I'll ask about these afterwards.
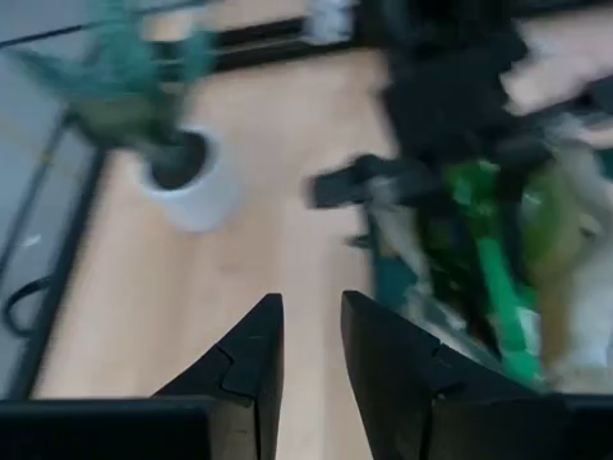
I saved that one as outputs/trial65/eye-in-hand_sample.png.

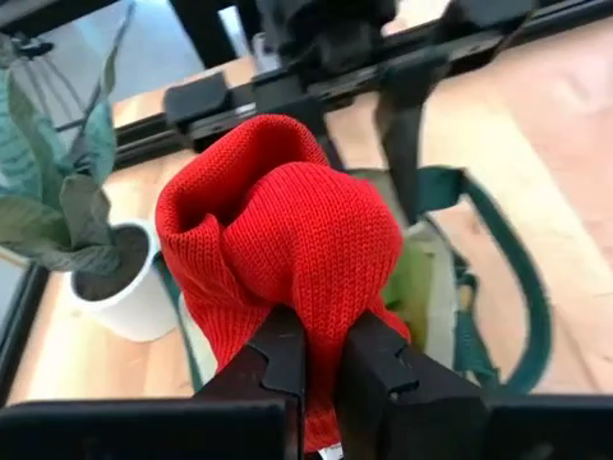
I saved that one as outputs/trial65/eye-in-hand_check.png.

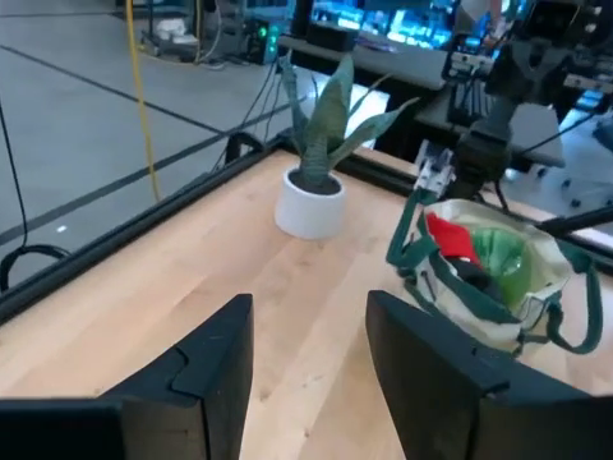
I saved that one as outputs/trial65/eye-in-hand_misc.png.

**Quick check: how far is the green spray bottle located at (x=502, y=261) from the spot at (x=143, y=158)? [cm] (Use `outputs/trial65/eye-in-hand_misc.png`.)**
231.5 cm

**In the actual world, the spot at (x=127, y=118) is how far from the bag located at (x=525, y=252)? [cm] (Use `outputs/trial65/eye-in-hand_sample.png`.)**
28.6 cm

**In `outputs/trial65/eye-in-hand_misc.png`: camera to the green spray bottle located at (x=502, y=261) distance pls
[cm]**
46.5 cm

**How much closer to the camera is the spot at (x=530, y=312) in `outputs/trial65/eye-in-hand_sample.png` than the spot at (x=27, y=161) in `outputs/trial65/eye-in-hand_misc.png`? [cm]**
186.2 cm

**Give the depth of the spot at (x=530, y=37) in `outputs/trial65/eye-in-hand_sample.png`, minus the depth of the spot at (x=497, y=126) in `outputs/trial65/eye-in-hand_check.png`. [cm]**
10.1 cm

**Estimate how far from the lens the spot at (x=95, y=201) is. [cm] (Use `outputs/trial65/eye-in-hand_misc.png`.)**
195.0 cm

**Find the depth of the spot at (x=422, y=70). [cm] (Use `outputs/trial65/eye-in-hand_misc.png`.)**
110.0 cm

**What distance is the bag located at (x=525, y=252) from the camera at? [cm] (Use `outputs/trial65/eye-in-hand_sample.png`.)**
23.0 cm

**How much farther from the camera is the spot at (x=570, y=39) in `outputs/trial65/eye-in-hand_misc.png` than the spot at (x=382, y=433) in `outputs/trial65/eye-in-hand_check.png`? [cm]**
42.1 cm

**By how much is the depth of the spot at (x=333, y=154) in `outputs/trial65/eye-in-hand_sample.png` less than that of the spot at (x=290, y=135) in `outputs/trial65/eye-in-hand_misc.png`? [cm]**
38.6 cm

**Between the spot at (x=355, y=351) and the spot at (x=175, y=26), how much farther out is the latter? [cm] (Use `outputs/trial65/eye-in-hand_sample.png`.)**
57.7 cm

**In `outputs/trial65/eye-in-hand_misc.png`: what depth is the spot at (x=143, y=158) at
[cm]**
239.9 cm

